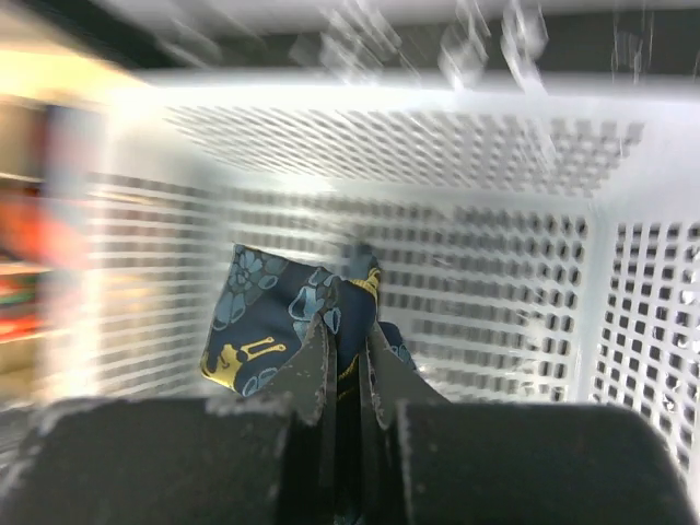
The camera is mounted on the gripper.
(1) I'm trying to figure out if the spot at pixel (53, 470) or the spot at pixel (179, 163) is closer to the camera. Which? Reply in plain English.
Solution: The spot at pixel (53, 470) is the nearer one.
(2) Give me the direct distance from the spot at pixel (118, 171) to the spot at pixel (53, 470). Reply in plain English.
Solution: Just about 270 mm.
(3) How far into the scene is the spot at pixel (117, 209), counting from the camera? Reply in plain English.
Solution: It's roughly 265 mm from the lens.
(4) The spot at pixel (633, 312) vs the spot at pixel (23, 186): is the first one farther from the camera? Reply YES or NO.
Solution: NO
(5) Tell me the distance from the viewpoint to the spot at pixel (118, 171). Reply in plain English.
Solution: Estimated at 260 mm.
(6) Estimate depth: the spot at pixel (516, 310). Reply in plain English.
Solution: 294 mm from the camera.
